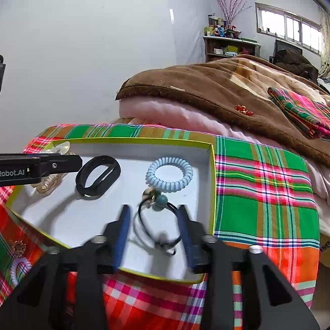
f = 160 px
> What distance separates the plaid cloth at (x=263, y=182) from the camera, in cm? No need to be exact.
about 17 cm
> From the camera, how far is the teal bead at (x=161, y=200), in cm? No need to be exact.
about 16 cm
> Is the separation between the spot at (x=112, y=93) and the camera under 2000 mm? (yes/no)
yes
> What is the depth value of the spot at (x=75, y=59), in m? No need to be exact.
about 0.67 m
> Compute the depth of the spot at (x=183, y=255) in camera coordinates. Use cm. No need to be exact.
about 13 cm
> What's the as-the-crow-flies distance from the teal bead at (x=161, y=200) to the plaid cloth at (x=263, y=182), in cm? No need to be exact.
about 13 cm
